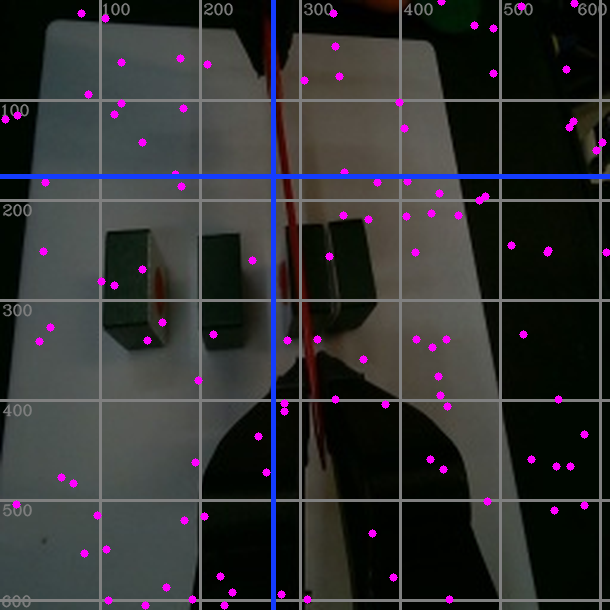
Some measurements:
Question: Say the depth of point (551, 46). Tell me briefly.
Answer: Approximately 25.8 centimetres.

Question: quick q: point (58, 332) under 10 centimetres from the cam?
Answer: No

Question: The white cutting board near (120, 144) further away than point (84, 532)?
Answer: Yes

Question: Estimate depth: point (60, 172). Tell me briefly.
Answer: About 19.3 centimetres from the camera.

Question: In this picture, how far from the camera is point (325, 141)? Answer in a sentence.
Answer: Point (325, 141) sits about 21.7 centimetres away.

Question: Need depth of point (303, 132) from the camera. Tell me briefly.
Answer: 21.7 centimetres or so.

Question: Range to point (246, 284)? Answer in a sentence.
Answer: I'd say 19.0 centimetres.

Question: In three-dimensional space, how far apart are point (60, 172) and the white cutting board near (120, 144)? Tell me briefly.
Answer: approx 3.2 centimetres

